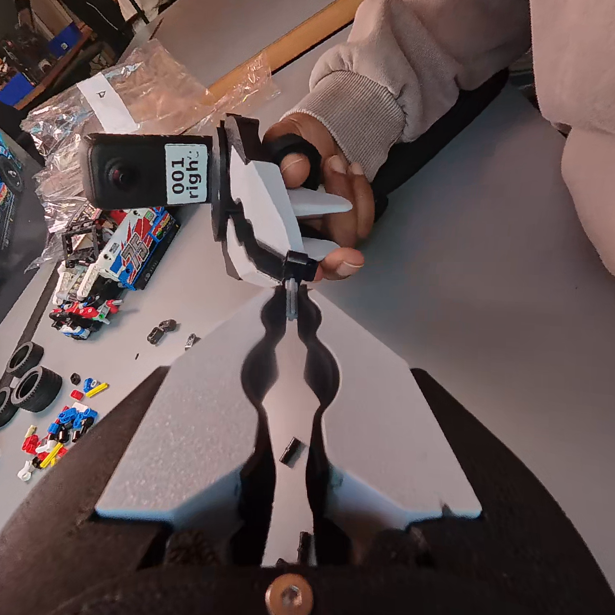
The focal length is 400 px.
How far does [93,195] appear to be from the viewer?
246 mm

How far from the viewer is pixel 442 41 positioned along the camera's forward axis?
290 mm

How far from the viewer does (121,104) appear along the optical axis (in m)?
0.547

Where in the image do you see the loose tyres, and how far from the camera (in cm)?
[29,388], 39.2 cm

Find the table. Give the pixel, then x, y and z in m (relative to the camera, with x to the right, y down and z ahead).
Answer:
(459,343), at (0.083, 0.021, 0.219)

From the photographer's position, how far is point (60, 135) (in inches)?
21.23

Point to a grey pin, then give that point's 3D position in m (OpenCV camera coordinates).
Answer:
(291, 301), at (-0.006, -0.001, 0.139)

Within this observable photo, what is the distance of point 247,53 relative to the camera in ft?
2.071

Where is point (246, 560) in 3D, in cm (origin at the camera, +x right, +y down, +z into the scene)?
(-3.2, 13.4, 19.9)

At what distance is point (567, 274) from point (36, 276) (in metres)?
0.699

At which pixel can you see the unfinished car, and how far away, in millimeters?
[115, 267], 411 millimeters

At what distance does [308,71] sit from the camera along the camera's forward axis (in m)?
0.550

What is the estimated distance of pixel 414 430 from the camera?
79 mm

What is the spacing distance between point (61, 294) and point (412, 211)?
37.7 centimetres

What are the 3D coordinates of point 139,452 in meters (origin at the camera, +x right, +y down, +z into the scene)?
(-0.032, 0.028, 0.071)

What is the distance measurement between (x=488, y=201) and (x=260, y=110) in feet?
1.301

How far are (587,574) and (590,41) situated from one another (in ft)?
0.615

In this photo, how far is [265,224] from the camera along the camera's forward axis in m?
0.177
